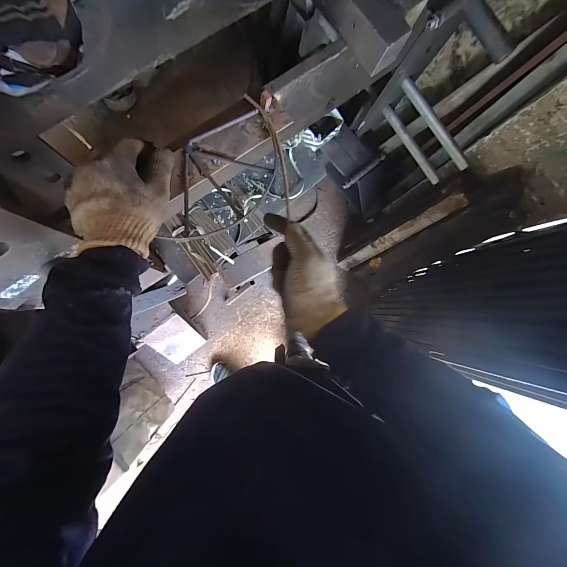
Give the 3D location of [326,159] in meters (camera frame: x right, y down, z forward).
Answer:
(0.150, -0.438, 0.983)

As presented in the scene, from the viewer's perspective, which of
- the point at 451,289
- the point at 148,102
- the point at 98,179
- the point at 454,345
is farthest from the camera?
the point at 148,102

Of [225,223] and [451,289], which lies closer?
[225,223]

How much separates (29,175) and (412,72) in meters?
0.865

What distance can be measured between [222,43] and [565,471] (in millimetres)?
1655

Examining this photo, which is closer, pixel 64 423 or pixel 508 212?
pixel 64 423

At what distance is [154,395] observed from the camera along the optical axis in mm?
1087

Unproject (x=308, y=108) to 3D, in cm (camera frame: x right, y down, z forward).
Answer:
(4.5, -31.8, 50.7)

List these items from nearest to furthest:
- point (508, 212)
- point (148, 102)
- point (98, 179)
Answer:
1. point (98, 179)
2. point (508, 212)
3. point (148, 102)

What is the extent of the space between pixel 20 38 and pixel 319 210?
3.745ft

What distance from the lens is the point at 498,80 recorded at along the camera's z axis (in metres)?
0.738

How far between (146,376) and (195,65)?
1367 millimetres

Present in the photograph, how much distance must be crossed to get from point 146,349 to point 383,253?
43.65 inches

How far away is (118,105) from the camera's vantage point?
1224mm

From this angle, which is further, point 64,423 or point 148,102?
point 148,102

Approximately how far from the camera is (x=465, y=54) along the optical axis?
0.816 metres

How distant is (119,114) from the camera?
49.36 inches

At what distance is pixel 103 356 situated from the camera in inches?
11.15

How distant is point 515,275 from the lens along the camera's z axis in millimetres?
800

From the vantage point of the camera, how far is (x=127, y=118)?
126.1 centimetres

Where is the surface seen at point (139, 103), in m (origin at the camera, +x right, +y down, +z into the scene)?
(-0.645, -0.803, 1.245)

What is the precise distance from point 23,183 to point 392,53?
682 mm

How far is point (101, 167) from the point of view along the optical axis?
0.285 meters
